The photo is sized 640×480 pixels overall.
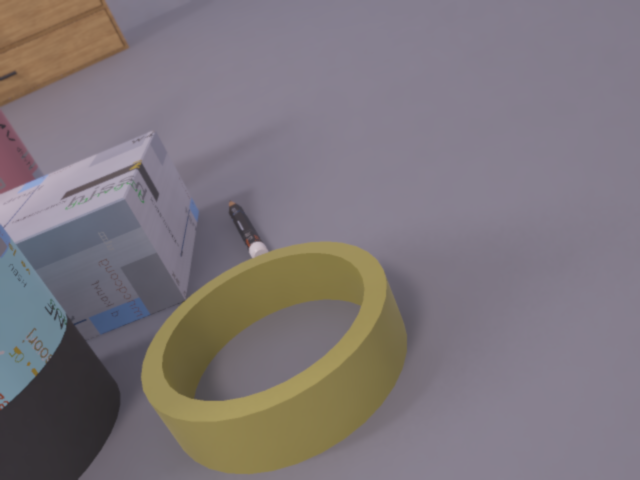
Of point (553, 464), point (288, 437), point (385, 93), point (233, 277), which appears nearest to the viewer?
point (553, 464)

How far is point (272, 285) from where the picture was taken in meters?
0.24

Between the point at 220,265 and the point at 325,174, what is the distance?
0.09m

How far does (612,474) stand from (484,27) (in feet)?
1.47

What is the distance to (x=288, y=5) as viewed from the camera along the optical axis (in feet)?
3.89

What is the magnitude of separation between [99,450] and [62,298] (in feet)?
0.30

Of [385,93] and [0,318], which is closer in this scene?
[0,318]

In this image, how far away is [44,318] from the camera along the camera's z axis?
204 millimetres

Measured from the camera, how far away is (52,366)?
0.660 feet

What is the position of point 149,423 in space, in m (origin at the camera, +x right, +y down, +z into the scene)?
(-0.063, 0.068, 0.217)

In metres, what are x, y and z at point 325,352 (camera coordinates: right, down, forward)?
(0.002, 0.041, 0.214)

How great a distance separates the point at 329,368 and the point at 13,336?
104 millimetres

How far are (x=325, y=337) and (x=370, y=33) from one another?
51.9cm

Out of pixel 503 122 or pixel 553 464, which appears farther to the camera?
pixel 503 122

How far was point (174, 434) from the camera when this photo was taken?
0.619 feet

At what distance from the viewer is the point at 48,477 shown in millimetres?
197

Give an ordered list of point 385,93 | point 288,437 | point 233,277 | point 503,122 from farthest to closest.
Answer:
point 385,93, point 503,122, point 233,277, point 288,437

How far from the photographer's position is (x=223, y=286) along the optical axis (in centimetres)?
23.6

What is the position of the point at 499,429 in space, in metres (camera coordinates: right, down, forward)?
(0.049, 0.052, 0.159)

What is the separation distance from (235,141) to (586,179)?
0.31 meters

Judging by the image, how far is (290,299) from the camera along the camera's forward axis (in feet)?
0.81

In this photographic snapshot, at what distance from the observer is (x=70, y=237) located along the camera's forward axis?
263mm
